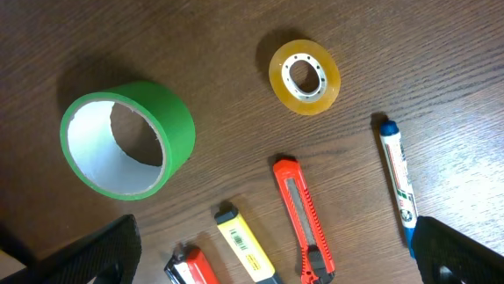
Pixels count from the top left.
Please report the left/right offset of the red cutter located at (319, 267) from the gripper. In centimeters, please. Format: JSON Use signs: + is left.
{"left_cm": -3.9}
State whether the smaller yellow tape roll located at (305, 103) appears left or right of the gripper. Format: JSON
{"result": "right"}
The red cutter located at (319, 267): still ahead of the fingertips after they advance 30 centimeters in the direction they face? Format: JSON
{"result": false}
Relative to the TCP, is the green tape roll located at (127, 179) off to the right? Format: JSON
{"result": false}
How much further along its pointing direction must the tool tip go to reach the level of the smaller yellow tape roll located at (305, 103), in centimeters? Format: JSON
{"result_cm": 13.9}
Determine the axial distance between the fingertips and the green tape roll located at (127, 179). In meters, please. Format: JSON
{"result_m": 0.131}
